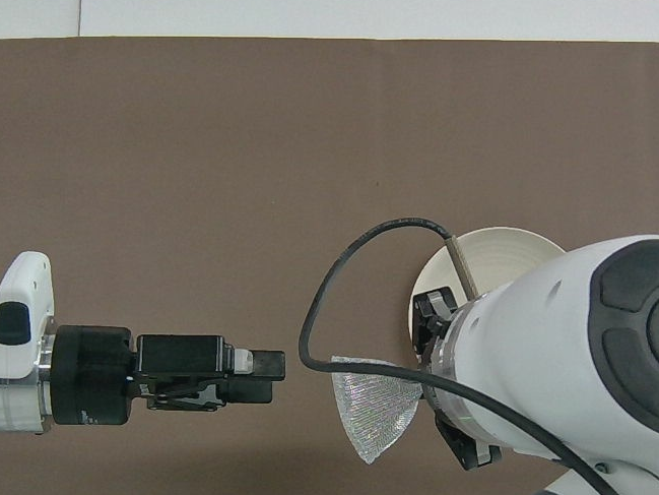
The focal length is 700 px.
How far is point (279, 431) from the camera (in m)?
0.84
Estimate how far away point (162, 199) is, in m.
0.88
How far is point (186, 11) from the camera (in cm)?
90.8
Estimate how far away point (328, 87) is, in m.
0.89
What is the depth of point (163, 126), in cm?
88.7
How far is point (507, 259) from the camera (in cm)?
86.4
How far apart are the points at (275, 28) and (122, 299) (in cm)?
40.0
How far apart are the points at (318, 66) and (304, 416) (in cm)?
44.5
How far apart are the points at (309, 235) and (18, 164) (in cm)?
37.9
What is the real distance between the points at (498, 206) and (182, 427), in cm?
47.8
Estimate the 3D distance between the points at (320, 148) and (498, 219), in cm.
24.2
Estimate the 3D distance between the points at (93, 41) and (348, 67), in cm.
32.8
